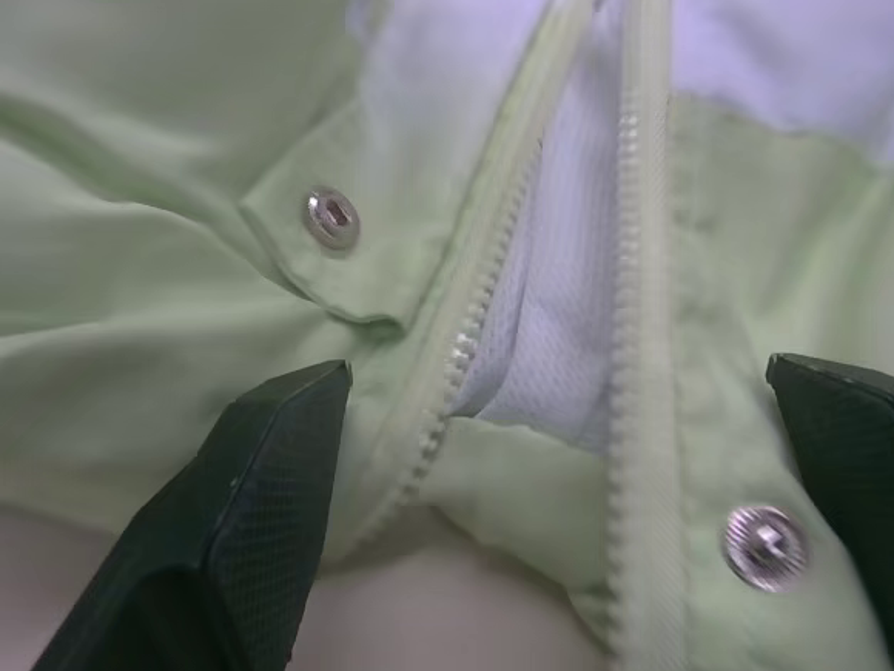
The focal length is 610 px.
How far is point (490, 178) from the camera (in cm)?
11.2
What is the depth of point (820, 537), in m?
0.079
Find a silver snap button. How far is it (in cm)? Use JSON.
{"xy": [765, 548], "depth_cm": 7.7}
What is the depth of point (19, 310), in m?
0.080
